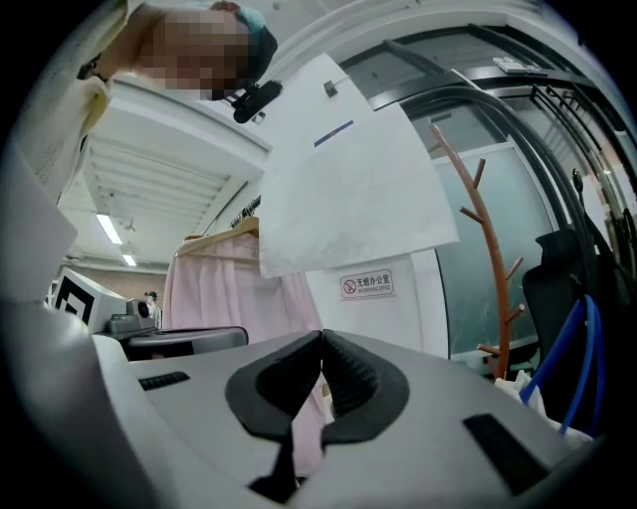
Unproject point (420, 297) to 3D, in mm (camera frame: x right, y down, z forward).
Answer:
(372, 158, 507)

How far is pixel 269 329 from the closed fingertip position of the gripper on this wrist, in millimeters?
397

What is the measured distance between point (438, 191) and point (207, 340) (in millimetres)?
304

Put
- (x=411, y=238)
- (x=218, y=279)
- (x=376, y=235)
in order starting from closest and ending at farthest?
(x=411, y=238) < (x=376, y=235) < (x=218, y=279)

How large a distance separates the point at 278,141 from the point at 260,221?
1333 mm

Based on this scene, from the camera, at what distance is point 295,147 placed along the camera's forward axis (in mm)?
1038

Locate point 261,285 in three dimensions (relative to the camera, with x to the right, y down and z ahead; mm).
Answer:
(-199, 93, 455)

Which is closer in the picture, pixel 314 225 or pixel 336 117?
pixel 314 225

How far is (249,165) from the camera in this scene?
1.173m

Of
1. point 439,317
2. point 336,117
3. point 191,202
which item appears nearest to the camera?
point 439,317

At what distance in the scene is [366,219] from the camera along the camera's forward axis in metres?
0.221

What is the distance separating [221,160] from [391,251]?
1544 mm

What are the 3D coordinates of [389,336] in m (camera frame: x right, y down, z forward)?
(0.283, 0.342, 0.568)

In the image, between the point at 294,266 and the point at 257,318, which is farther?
the point at 257,318

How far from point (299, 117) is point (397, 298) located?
163.6 centimetres

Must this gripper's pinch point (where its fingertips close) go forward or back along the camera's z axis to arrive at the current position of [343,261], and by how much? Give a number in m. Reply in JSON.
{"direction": "forward", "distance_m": 0.134}

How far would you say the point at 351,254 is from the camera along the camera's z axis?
9.18 inches

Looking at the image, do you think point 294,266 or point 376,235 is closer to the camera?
point 376,235

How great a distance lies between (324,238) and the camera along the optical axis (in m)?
0.261

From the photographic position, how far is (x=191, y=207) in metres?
1.857

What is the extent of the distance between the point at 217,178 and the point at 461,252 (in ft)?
7.997

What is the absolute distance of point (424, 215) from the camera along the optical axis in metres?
0.174

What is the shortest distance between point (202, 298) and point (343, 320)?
0.603m

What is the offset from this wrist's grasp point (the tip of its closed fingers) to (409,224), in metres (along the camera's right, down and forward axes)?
(0.124, -0.097, 0.079)

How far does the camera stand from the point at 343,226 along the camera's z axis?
0.242 m

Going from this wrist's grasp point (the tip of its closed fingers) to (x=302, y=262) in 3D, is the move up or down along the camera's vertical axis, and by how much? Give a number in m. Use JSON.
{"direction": "up", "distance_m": 0.041}

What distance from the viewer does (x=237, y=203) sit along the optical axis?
1.565 metres
